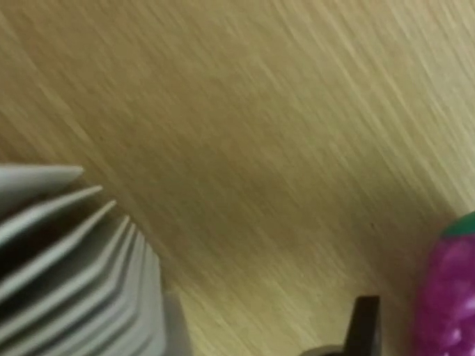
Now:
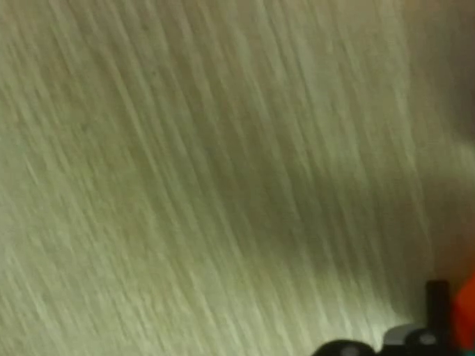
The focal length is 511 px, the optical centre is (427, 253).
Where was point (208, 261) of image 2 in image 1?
out of view
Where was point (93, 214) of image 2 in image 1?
out of view
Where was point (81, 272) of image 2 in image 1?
out of view
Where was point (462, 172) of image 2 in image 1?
out of view
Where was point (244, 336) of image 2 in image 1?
out of view
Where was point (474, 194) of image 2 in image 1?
out of view
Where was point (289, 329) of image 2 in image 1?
out of view
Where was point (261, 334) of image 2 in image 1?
out of view
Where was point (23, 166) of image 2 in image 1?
out of view
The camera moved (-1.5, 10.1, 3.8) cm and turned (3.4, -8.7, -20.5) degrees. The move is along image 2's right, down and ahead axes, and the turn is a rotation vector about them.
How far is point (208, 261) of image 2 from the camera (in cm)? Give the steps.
Match in image 1: out of view, so can't triangulate
Depth by eye ~ 15.2 cm
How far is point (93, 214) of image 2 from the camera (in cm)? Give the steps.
Match in image 1: out of view, so can't triangulate
Depth by eye ~ 14.2 cm
